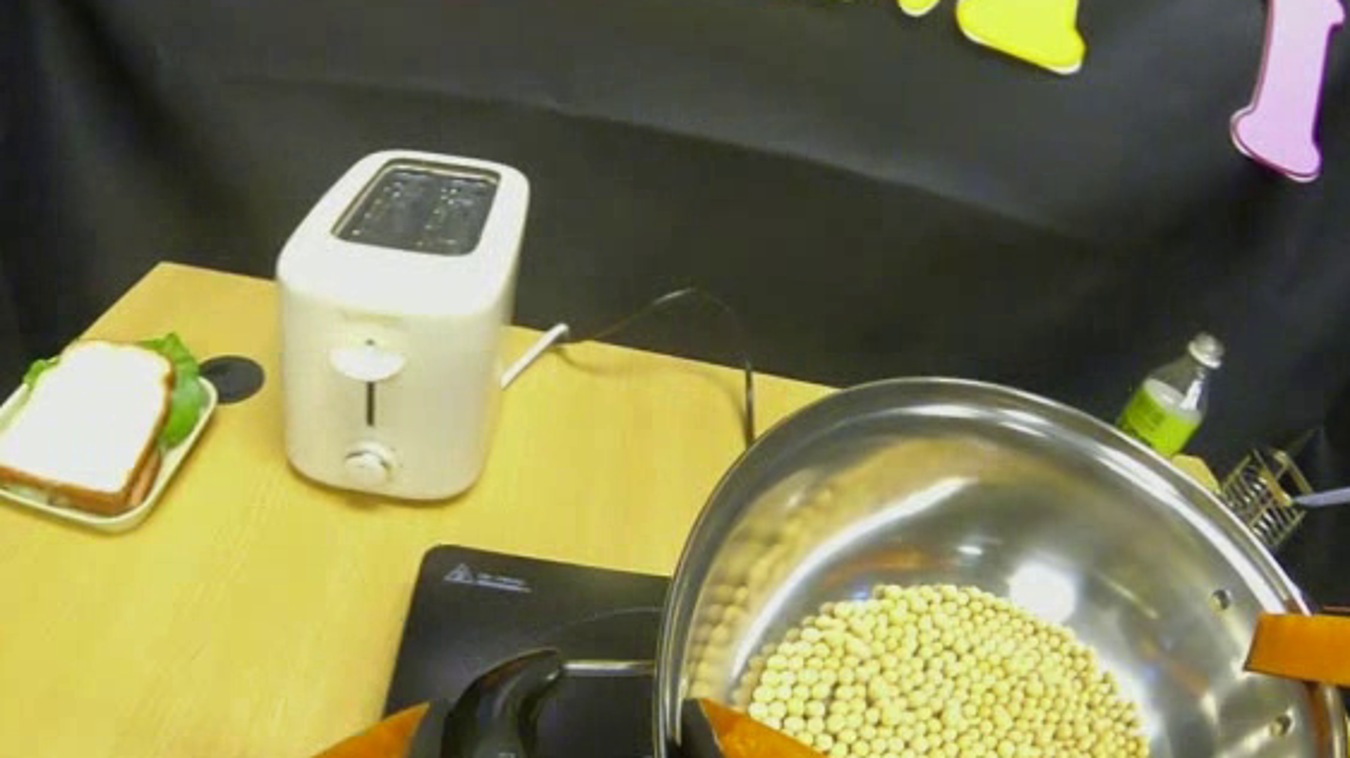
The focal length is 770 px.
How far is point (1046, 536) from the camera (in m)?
0.23
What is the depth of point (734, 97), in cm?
59.1
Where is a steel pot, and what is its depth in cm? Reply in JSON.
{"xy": [1099, 543], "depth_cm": 23.1}
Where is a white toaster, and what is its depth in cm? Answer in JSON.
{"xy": [401, 327], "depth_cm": 35.1}
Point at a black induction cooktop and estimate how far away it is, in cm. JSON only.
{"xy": [511, 615], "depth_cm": 33.0}
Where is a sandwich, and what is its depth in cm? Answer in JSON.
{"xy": [92, 430], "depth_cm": 35.8}
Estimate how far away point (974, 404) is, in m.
0.23
